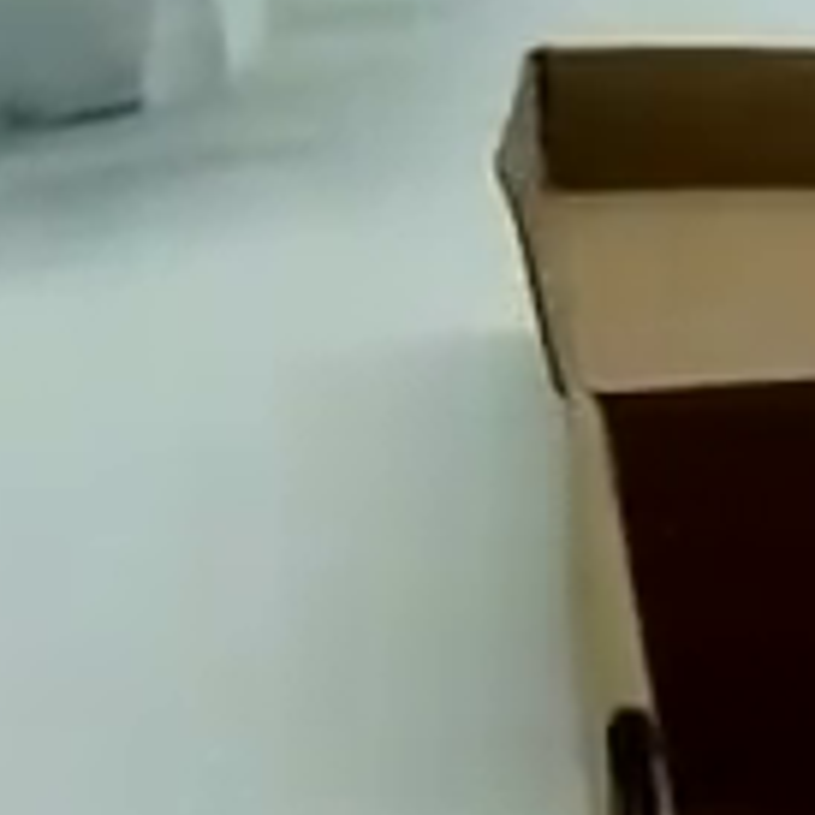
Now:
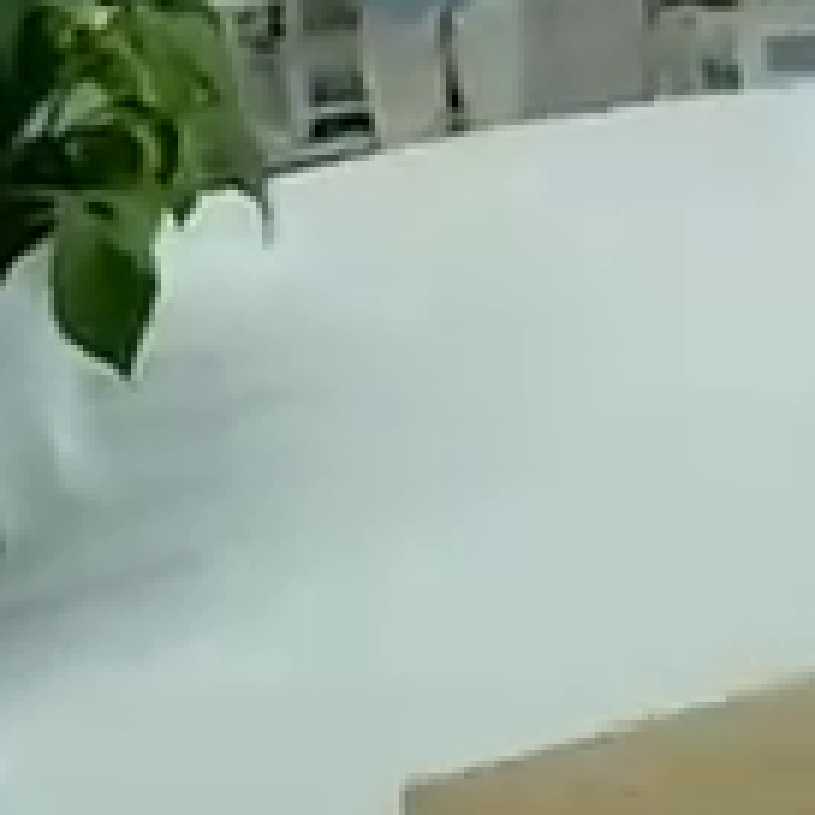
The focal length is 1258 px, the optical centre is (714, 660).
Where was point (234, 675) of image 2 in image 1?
[372, 268]
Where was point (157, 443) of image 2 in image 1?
[334, 31]
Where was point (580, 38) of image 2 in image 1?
out of view
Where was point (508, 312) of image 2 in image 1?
out of view
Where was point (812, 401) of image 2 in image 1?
out of view
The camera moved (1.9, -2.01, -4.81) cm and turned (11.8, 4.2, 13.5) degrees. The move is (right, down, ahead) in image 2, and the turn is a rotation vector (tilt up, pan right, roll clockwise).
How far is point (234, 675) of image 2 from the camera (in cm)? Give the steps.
Same point in image 1: (372, 268)
Lens distortion: too large to triangulate
Depth by eye ~ 42.8 cm
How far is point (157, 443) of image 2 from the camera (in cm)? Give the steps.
Same point in image 1: (334, 31)
Lens distortion: too large to triangulate
Depth by eye ~ 58.5 cm
